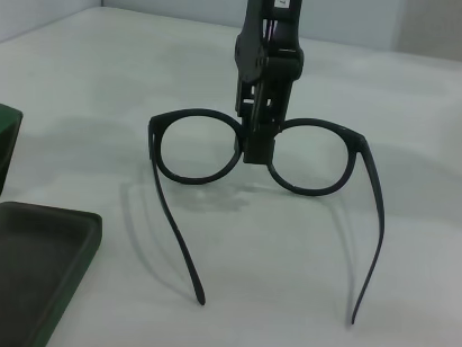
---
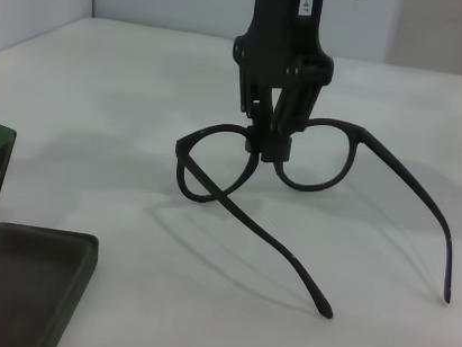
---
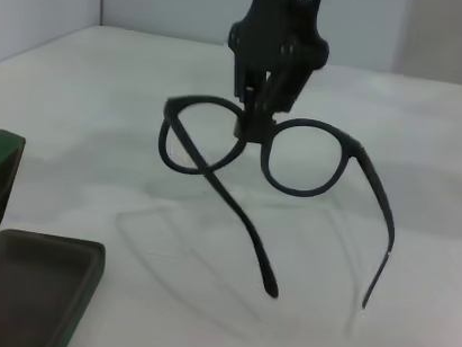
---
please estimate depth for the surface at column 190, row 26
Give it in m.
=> roughly 0.899 m
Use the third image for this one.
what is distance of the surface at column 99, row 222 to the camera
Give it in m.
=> roughly 0.441 m
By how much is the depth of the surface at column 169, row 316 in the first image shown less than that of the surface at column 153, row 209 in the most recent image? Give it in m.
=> 0.116 m
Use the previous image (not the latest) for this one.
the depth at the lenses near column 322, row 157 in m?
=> roughly 0.564 m
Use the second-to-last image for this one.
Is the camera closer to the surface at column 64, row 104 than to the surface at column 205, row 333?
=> no
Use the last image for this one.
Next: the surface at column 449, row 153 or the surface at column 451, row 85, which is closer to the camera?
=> the surface at column 449, row 153
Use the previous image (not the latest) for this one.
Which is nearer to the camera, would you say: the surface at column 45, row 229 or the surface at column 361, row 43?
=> the surface at column 45, row 229
